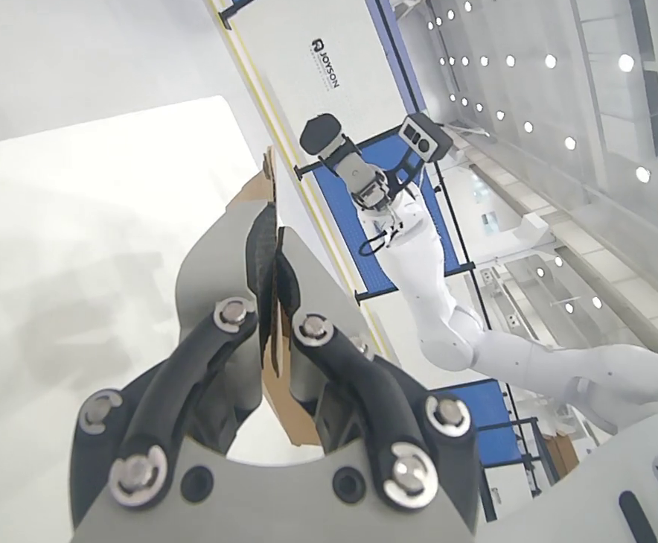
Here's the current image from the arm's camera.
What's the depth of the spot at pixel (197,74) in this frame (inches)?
About 75.8 in.

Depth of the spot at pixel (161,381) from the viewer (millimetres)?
71 mm from the camera.

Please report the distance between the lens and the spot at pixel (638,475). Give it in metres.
I'd say 0.454 m.

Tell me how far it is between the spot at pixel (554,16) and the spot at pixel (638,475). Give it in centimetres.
roughly 620.2 cm

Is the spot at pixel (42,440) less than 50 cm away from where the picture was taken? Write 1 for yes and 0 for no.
1

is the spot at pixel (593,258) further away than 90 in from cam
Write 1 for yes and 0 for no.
1

